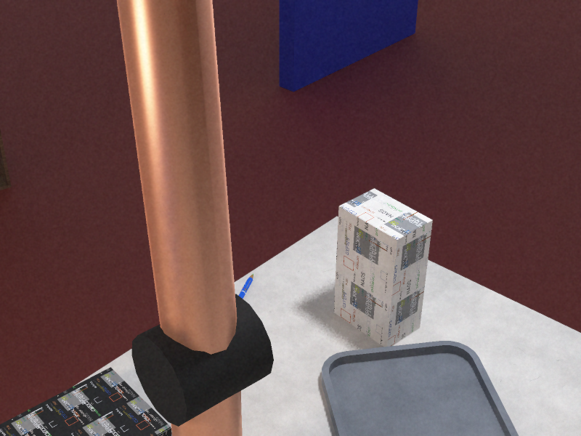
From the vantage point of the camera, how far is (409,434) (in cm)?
94.0

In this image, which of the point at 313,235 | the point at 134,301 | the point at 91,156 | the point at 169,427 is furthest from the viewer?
the point at 91,156

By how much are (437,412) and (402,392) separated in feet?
0.152

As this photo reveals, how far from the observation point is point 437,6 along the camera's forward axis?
4148 mm

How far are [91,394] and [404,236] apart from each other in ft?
1.242

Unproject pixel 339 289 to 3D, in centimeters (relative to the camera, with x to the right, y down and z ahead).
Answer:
(6.0, 8.7, 108.3)

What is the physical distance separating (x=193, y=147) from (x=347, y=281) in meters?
0.481

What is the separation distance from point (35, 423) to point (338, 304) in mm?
385

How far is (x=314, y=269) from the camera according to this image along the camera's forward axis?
118.5cm

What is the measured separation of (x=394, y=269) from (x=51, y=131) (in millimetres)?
2321

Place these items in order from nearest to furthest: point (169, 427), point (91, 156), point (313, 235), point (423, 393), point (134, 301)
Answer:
point (169, 427) < point (423, 393) < point (313, 235) < point (134, 301) < point (91, 156)

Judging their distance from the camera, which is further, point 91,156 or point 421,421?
point 91,156

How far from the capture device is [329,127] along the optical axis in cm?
312.3

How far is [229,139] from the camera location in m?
3.044

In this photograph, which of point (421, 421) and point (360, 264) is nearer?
point (421, 421)

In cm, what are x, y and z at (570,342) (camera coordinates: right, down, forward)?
(33.8, 15.0, 106.9)

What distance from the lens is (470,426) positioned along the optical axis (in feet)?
3.119

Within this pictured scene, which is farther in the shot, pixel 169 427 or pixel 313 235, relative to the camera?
pixel 313 235

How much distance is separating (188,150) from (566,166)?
2.496 metres

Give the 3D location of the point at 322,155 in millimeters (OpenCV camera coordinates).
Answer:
(108, -210, 2958)

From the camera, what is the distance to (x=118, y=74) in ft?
11.405

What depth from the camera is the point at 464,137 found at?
307.0 cm

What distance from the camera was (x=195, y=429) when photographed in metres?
0.757
